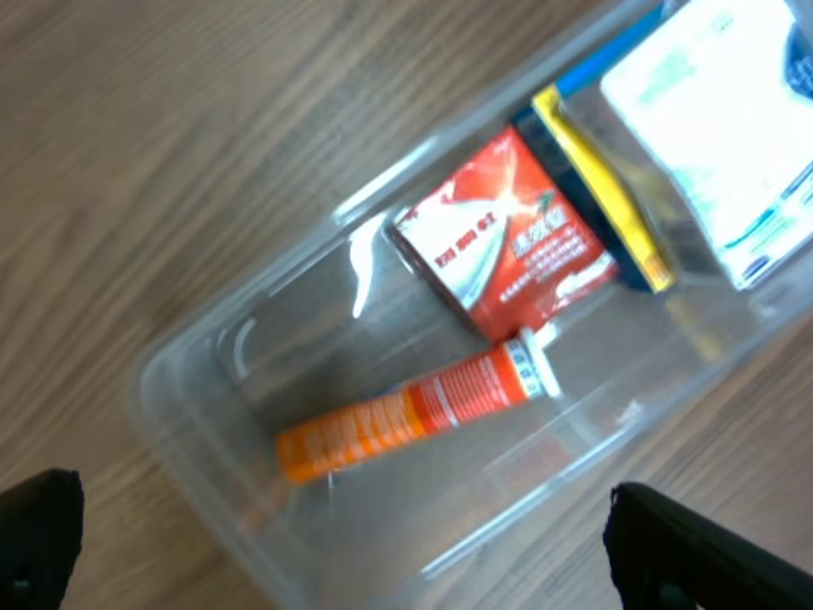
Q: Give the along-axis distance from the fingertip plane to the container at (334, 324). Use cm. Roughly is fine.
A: 19 cm.
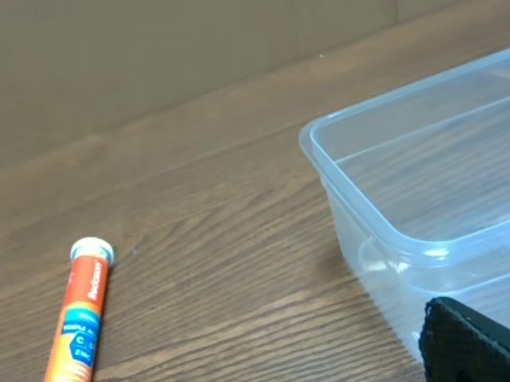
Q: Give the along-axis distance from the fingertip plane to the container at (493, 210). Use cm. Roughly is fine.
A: 19 cm.
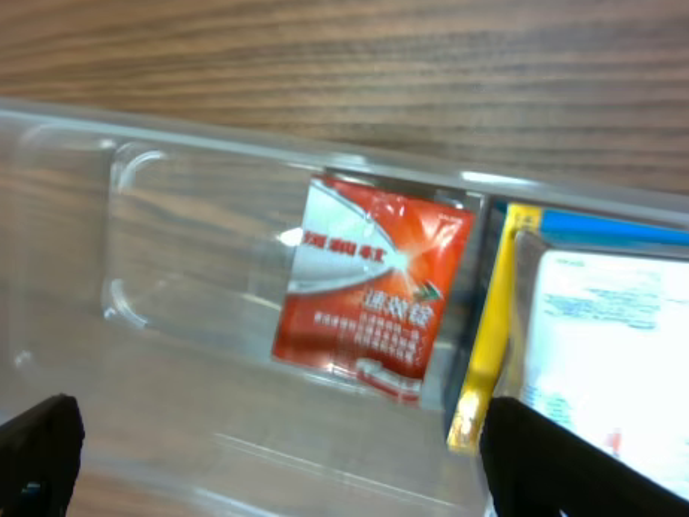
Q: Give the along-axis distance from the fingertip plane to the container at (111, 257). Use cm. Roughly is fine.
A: 18 cm.
